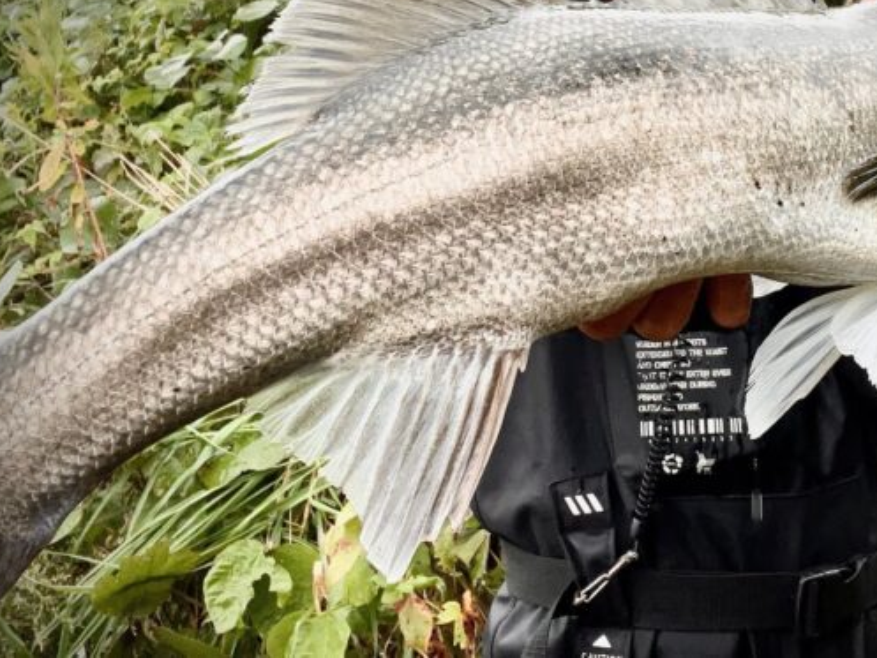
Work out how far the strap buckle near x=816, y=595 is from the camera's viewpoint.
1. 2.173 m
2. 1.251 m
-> 2
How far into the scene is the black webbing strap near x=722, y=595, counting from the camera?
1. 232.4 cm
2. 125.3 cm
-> 2
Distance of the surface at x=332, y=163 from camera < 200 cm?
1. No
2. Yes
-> 2
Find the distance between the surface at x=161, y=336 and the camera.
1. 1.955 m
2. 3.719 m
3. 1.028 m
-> 3
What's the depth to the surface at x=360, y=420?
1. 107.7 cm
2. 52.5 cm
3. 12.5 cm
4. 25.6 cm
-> 1
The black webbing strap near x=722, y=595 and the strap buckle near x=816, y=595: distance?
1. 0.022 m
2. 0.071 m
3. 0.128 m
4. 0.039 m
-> 2
